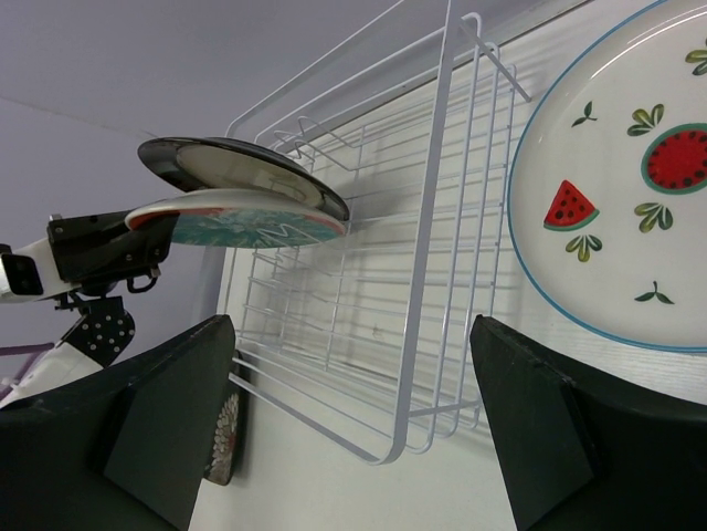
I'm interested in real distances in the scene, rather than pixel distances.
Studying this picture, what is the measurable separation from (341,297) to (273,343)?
0.547ft

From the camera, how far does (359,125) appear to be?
0.525 m

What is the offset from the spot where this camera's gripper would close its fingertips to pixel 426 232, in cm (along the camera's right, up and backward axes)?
(4.4, 3.9, -10.2)

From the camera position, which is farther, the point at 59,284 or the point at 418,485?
the point at 59,284

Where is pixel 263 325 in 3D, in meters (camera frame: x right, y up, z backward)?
(-0.128, -0.092, -0.645)

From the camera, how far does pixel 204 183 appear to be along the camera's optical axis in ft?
1.545

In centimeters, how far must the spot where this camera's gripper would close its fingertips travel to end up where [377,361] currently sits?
29.0

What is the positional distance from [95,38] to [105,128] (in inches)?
11.76

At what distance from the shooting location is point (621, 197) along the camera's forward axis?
267mm

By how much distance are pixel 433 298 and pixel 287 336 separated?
0.260 metres

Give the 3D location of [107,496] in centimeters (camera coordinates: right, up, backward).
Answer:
(-4.2, -4.0, -7.4)

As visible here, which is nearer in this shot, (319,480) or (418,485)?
(418,485)

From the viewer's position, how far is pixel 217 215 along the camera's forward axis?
1.357 ft

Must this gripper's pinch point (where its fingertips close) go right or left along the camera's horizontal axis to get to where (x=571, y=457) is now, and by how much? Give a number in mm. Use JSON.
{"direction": "right", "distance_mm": 41}

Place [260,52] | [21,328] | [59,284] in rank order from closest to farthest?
[59,284]
[260,52]
[21,328]

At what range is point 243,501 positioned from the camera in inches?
23.51

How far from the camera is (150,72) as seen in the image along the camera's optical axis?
549 mm

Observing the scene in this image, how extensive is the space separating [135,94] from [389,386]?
0.533 metres

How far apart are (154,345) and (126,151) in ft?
1.163

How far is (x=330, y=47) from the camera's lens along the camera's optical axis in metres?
0.453

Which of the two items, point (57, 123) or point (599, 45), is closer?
point (599, 45)

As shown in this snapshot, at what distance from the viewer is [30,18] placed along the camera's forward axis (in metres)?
0.468

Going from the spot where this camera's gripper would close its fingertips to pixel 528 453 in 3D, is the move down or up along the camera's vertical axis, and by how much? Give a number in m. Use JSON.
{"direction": "down", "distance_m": 0.023}

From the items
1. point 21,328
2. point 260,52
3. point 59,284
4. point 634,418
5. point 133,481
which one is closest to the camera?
point 634,418

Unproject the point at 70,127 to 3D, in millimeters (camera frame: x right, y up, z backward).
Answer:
(-471, 229, -725)

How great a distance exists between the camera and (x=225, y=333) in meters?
0.139

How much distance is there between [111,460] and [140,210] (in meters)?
0.378
